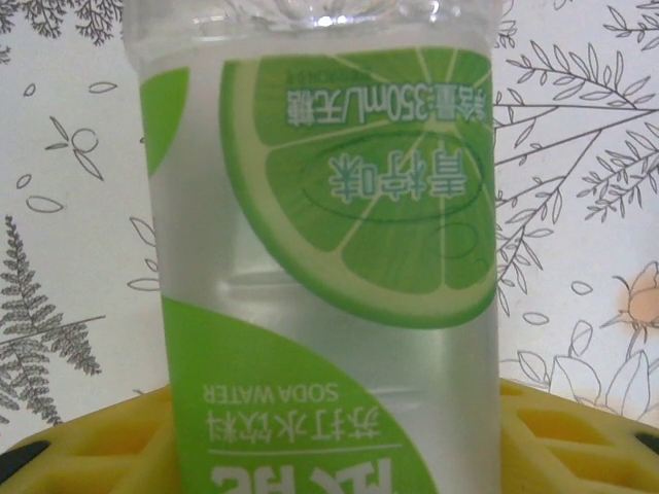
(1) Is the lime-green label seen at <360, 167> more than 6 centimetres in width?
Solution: No
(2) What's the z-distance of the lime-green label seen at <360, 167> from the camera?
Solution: About 5 centimetres from the camera.
